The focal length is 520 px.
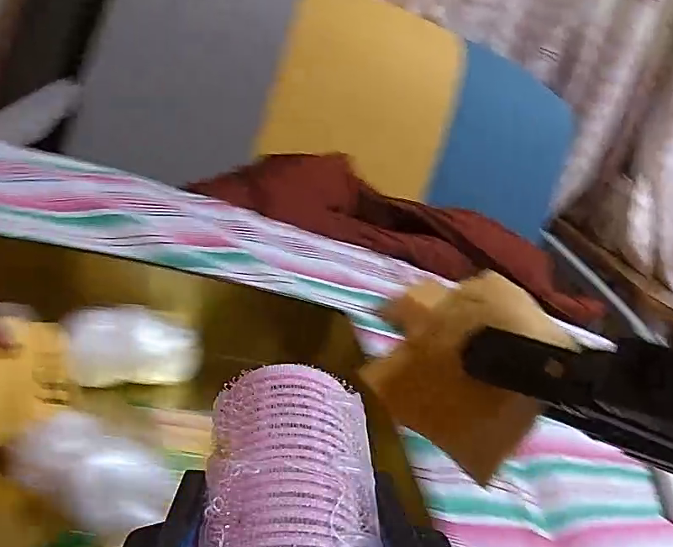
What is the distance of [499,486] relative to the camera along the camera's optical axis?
0.295m

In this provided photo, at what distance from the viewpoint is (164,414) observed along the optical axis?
22.4 cm

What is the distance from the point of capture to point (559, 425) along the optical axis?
395mm

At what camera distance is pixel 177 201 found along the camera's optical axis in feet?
1.574

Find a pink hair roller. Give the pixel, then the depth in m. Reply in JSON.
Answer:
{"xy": [289, 533], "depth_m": 0.083}

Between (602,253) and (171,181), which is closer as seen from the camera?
(171,181)

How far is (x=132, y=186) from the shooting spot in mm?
475

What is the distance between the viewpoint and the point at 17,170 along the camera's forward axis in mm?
420

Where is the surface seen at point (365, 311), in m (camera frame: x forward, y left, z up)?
(0.430, -0.024, -0.031)

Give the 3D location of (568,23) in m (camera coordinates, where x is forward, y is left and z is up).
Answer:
(1.201, -0.642, 0.700)

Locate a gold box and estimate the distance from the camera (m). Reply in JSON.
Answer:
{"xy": [96, 272], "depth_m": 0.269}

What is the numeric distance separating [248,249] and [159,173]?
24.39 inches

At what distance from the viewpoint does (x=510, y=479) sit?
310 millimetres

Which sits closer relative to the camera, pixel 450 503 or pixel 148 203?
pixel 450 503

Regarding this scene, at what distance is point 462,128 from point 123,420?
1044 millimetres

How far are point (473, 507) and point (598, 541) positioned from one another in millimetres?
108

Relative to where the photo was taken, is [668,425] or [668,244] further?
[668,244]

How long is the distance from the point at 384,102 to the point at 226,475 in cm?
103.7

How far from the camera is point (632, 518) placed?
0.318 metres
